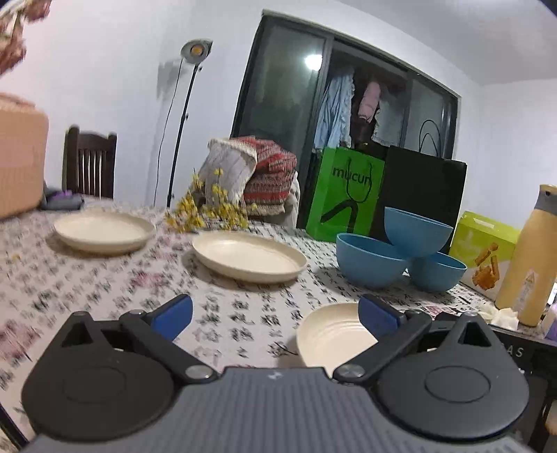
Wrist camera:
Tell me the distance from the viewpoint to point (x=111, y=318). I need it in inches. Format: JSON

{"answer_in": 8.4}

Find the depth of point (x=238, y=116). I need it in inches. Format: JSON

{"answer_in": 79.5}

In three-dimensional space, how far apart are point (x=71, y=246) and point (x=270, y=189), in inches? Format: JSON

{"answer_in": 39.1}

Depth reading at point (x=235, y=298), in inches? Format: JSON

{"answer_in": 12.9}

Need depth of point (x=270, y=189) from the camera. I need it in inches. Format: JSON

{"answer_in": 49.0}

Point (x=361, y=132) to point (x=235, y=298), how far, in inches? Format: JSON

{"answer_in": 120.7}

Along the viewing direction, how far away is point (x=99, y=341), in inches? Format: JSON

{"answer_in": 2.5}

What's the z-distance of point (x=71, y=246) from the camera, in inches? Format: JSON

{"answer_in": 12.9}

